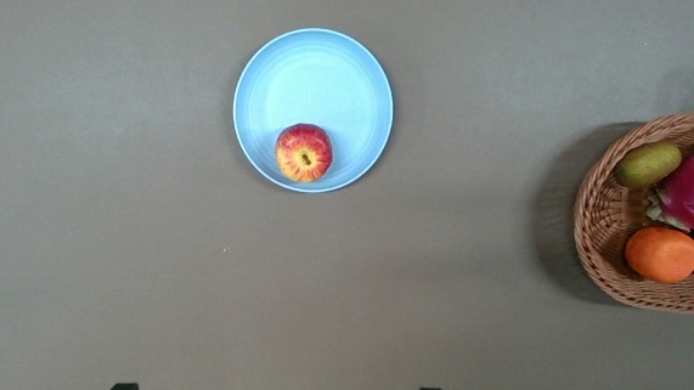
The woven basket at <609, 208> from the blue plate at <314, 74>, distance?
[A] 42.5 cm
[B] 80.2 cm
[A]
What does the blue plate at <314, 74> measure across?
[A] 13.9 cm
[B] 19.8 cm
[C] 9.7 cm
[B]
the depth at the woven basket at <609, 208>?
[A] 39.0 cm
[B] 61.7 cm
[B]
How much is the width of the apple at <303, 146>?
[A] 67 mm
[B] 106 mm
[A]
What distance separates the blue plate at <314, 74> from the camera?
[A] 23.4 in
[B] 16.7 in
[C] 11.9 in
[A]
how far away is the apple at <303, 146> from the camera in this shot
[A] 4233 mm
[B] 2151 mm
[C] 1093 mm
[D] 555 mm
[D]
